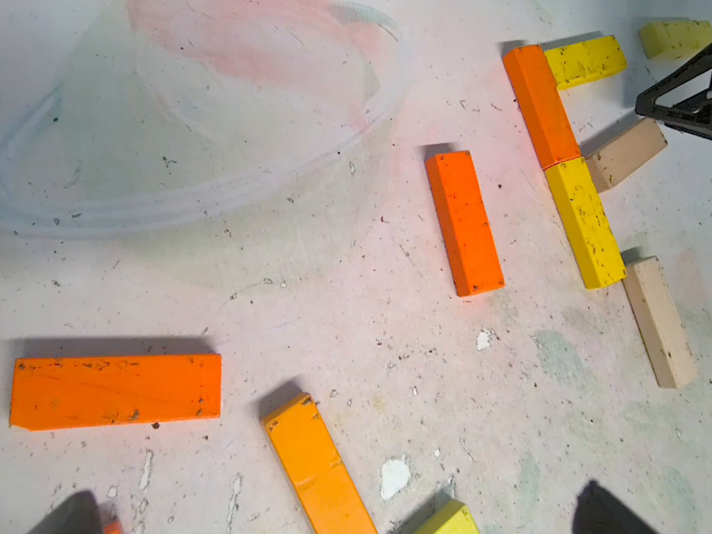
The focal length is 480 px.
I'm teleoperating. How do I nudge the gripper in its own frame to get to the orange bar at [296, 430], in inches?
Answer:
0.8 inches to the left, then 4.5 inches down, then 4.5 inches forward
